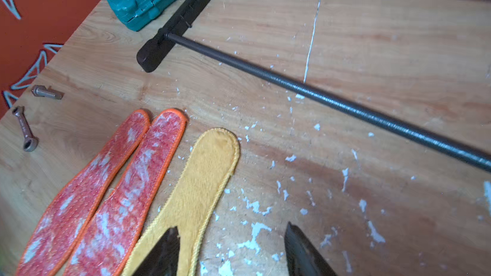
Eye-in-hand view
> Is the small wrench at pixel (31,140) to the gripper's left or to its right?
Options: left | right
left
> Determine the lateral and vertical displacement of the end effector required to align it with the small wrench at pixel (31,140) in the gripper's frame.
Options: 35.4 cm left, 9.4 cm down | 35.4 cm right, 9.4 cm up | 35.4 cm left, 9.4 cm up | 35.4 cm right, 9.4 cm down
35.4 cm left, 9.4 cm down
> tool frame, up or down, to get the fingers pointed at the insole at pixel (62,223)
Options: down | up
down
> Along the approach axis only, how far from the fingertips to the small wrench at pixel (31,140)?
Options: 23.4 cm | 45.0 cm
23.4 cm
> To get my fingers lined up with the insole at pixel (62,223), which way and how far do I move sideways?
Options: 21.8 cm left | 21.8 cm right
21.8 cm left
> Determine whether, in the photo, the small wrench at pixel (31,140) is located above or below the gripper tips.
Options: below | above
above
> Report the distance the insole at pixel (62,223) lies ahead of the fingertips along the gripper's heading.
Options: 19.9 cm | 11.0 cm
11.0 cm
